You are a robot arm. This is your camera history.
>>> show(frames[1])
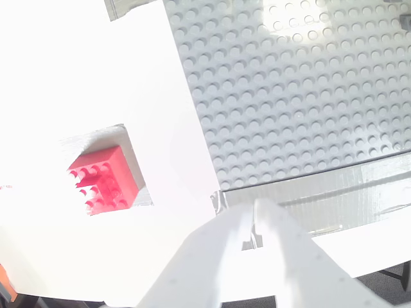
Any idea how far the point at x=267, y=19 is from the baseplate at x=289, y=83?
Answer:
My estimate is 1.4 in.
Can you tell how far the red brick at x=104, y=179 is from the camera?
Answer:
Maybe 7.2 in.
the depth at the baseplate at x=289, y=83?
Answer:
Looks like 6.8 in.
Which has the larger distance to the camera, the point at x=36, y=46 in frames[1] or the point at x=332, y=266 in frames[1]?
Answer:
The point at x=36, y=46 in frames[1] is the farther one.
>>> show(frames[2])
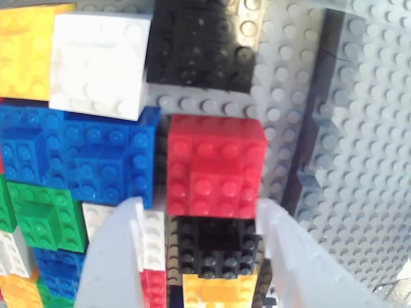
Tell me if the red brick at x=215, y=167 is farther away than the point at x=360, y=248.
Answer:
Nope.
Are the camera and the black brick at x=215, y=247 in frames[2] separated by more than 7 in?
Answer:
Nope.
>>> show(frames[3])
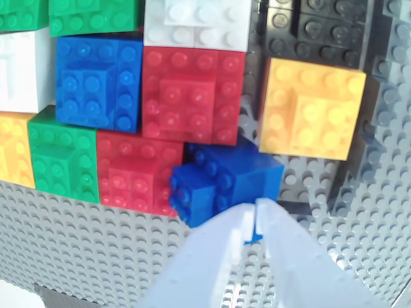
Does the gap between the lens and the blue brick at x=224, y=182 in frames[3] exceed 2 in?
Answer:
Yep.
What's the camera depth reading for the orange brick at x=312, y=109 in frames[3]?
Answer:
Looks like 3.8 in.
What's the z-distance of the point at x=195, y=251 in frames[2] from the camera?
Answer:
The depth is 5.0 in.
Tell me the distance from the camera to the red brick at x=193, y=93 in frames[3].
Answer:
3.8 in.
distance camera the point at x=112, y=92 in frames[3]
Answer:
Estimated at 4.2 in.
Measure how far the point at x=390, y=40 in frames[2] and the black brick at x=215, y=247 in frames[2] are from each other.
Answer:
4.1 in or so.
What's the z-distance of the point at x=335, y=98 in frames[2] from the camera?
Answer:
Maybe 4.2 in.
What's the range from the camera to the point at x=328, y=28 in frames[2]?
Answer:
Maybe 4.3 in.
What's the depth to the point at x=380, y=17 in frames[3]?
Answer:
The point at x=380, y=17 in frames[3] sits about 4.2 in away.
